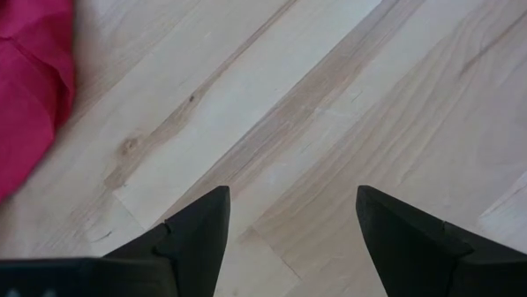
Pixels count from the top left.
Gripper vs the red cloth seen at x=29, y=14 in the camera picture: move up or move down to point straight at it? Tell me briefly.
Should be up.

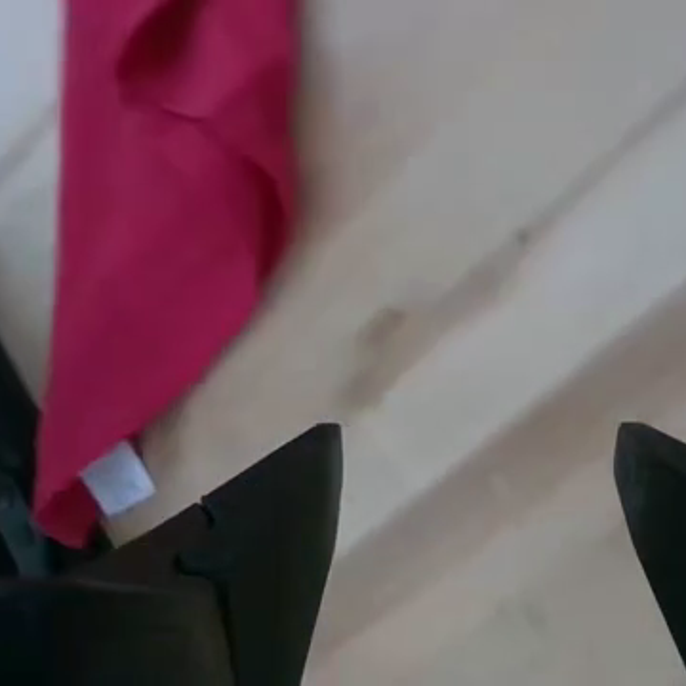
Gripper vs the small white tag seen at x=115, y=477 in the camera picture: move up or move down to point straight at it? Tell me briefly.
Should be down.

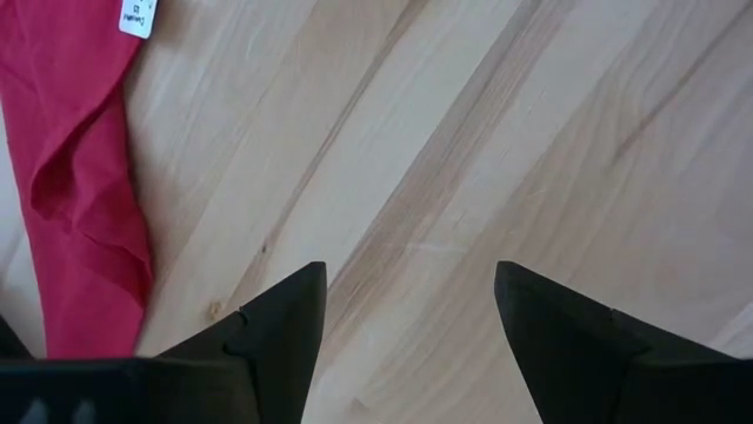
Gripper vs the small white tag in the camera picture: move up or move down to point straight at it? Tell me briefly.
Should be up.

